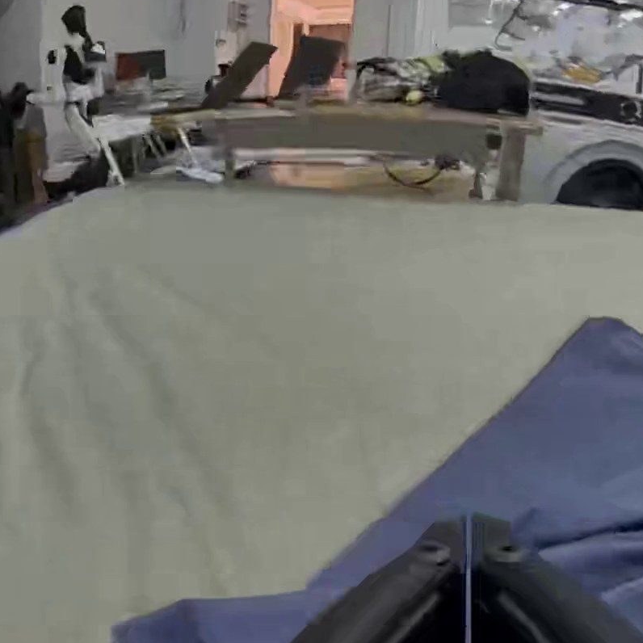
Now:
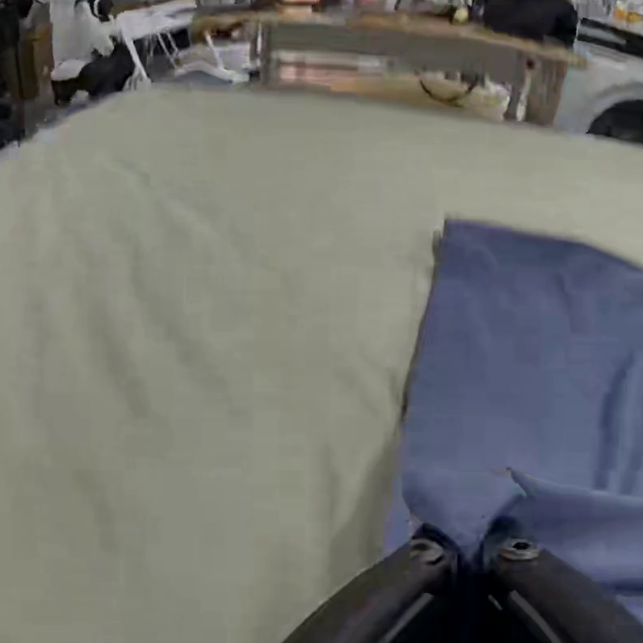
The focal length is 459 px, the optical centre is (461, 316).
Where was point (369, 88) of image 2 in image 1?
[346, 182]
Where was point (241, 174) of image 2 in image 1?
[159, 275]
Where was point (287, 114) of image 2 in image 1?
[228, 210]
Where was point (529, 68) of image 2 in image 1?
[493, 143]
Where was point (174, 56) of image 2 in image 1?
[162, 160]
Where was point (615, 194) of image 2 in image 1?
[568, 261]
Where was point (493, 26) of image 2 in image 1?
[448, 103]
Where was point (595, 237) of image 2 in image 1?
[534, 311]
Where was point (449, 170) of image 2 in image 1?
[378, 256]
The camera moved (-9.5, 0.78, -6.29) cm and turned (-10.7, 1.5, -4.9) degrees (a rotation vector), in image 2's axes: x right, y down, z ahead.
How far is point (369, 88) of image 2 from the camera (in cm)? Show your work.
Match in image 1: (346, 182)
Lens distortion: too large to triangulate
Depth by eye ≈ 152.6 cm
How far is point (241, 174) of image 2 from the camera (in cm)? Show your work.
Match in image 1: (159, 275)
Lens distortion: too large to triangulate
Depth by eye ≈ 51.1 cm
